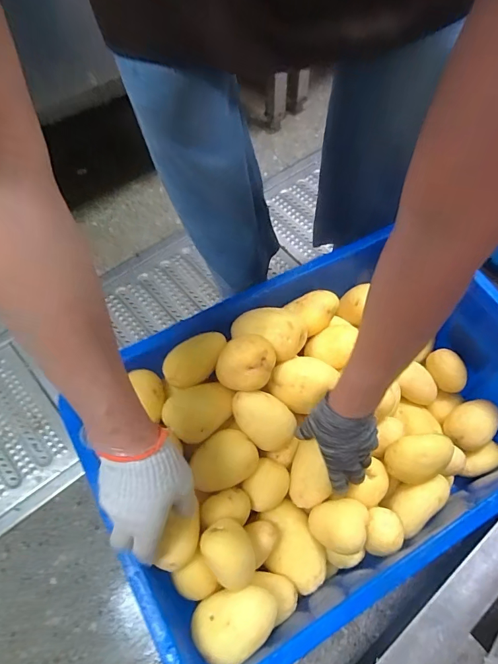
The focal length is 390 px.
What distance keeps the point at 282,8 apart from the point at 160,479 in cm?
46.7

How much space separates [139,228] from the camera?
1.085 metres

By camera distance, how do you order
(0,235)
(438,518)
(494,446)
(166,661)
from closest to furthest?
(0,235)
(166,661)
(438,518)
(494,446)

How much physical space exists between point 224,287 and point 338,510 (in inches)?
16.38

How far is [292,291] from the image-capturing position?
620 millimetres

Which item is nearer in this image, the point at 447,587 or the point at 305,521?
the point at 447,587

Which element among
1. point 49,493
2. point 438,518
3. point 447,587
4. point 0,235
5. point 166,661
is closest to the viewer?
point 0,235

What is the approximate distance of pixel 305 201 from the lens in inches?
41.37

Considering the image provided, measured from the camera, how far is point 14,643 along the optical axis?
56.2cm

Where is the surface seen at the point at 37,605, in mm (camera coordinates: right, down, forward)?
(-330, 433, 586)

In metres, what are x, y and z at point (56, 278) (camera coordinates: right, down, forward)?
(-0.125, -0.031, 0.280)

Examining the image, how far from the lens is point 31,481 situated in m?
0.702

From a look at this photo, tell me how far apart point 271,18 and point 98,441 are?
1.436 ft

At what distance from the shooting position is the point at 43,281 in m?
0.271

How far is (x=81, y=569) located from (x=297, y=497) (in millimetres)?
390

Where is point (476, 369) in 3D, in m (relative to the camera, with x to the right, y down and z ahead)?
(0.385, 0.067, 0.626)

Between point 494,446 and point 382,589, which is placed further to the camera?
point 494,446

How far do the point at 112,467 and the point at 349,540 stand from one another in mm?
308

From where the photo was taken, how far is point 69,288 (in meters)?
0.289

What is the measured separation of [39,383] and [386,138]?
2.460ft

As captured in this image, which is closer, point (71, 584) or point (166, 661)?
point (166, 661)

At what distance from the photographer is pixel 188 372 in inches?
21.08

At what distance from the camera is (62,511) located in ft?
2.177
